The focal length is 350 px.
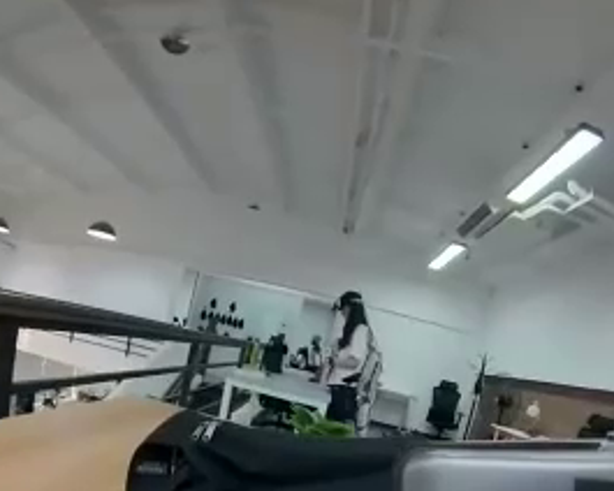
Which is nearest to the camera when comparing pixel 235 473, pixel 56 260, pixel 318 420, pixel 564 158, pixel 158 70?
pixel 235 473

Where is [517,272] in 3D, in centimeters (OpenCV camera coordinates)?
(326.9, 23.7, 517.5)

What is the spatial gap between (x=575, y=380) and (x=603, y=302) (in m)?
0.909

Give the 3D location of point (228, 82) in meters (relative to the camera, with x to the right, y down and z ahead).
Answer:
(-0.827, -1.842, 3.970)

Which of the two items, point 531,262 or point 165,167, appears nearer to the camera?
point 531,262

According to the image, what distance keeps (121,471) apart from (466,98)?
357.7 cm

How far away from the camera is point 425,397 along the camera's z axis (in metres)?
5.286

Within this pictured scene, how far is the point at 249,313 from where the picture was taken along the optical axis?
6.035 metres

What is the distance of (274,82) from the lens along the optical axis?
3.802 m

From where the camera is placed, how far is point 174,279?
19.696 ft

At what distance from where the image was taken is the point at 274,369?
3.689 meters

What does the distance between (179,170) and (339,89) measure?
340.1 cm

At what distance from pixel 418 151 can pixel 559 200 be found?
1678mm

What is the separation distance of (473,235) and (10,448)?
4350 millimetres

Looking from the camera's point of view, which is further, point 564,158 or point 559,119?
point 559,119

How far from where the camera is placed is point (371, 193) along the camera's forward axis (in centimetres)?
511.2

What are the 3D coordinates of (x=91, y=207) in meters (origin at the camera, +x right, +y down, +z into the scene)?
(-4.102, -0.968, 6.404)

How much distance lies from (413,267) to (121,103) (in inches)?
200.23

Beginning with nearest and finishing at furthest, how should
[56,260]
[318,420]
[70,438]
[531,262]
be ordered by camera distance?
[70,438]
[318,420]
[531,262]
[56,260]

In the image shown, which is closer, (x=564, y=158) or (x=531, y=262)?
(x=564, y=158)

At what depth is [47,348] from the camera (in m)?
5.204

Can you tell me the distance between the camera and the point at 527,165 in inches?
132.20

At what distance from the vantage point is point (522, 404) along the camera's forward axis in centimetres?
375.7
